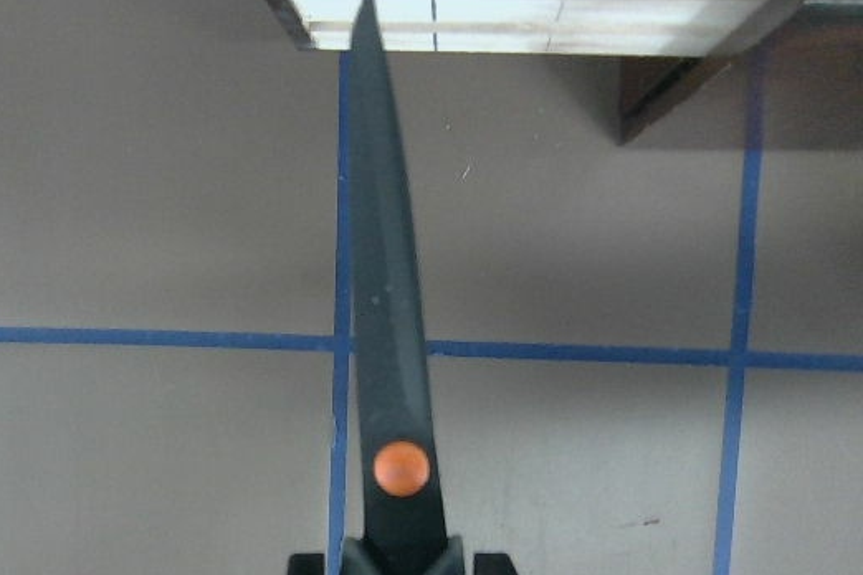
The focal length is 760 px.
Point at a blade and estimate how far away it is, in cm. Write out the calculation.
Location: (405, 534)
Edge pixels: (353, 291), (419, 288)
Apparent size = sqrt((419 - 353)^2 + (291 - 288)^2) = 66 px
True size: about 1.3 cm
Depth = focal length * true size / apparent size = 760 * 1.3 / 66 = 15.0 cm
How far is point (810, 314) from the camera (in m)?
0.46
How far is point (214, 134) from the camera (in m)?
0.47
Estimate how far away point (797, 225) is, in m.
0.46
